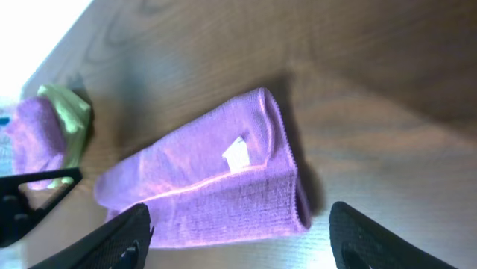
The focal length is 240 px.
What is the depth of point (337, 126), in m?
0.172
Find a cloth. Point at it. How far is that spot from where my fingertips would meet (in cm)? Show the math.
Where the fingertips would meet: at (235, 222), depth ≈ 9.5 cm
Cloth: at (216, 205), depth ≈ 22.4 cm
Forward = object depth - fingertip depth = 22.4 - 9.5 = 12.9 cm
Right of the fingertips ≈ -1.8 cm
Down from the fingertips ≈ 3.2 cm
Straight-line distance = √(forward² + right² + down²) = √(12.9² + (-1.8)² + 3.2²) = 13.4 cm
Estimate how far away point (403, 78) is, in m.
0.149
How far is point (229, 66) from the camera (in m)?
0.235
